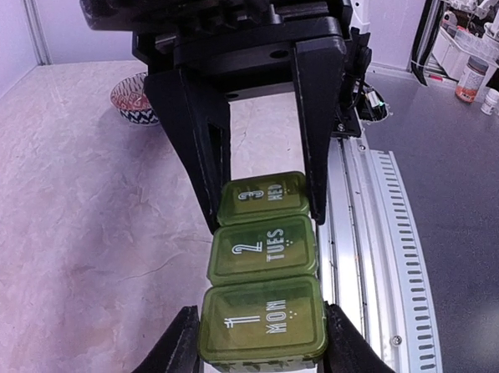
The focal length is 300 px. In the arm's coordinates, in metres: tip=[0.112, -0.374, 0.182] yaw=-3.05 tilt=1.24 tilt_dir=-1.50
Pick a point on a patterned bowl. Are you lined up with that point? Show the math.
Patterned bowl: at (127, 97)
Where the gripper would land if lowered straight down: (259, 319)
Offset right in the image ≈ -0.201 m
Offset up in the image ≈ 0.370 m
Image right, in the arm's axes = (cos(yaw), sin(yaw)) = (cos(-3.05), sin(-3.05)) = (-0.996, -0.091)
Image up, in the arm's axes = (-sin(yaw), cos(yaw)) = (0.091, -0.996)
Move = offset right * image right + offset up * image up = -0.201 * (-0.996, -0.091) + 0.370 * (0.091, -0.996) = (0.234, -0.350) m
Target = tip + move = (0.112, -0.374) + (0.234, -0.350) = (0.346, -0.724) m
Distance to move = sqrt(0.234^2 + (-0.350)^2) = 0.421 m
Lined up (within 0.02 m)? 0.421 >= 0.02, so no
